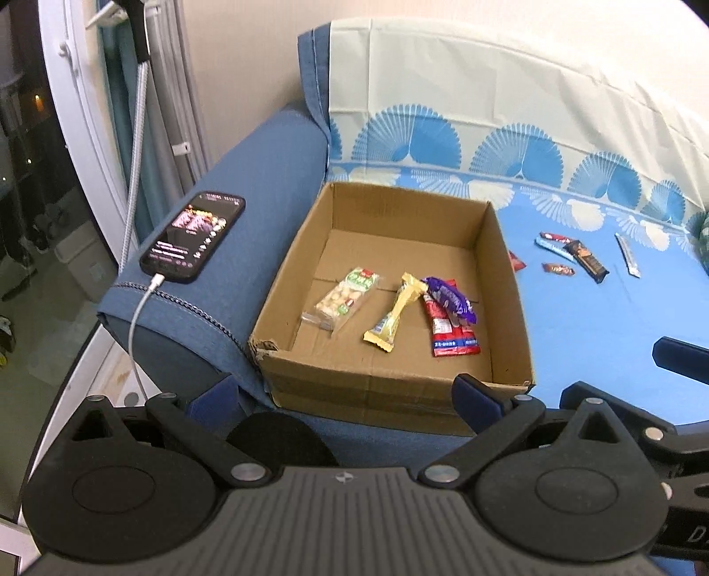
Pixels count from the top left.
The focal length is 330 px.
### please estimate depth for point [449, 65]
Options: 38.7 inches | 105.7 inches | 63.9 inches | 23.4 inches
23.4 inches

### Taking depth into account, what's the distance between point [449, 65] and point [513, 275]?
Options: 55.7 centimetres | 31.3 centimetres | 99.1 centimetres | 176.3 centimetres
55.7 centimetres

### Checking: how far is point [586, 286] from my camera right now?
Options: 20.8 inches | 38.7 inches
20.8 inches

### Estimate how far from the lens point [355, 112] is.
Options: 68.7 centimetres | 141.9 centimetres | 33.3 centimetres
68.7 centimetres

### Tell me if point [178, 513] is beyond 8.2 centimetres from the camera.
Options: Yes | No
No

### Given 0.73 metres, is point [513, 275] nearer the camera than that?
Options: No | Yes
Yes

